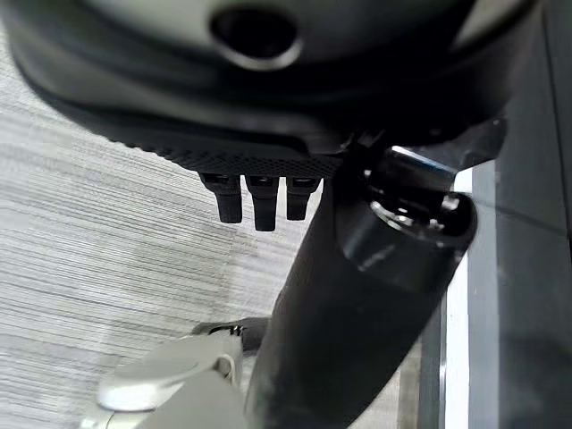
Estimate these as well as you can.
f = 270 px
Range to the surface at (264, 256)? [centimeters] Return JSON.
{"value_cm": 56.6}
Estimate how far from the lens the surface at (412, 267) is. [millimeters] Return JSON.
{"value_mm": 61}
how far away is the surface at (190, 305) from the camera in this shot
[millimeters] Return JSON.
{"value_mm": 517}
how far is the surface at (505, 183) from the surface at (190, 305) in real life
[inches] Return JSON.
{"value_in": 29.4}
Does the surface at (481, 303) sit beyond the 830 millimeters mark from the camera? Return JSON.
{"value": false}
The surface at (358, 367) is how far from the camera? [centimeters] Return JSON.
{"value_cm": 7.6}
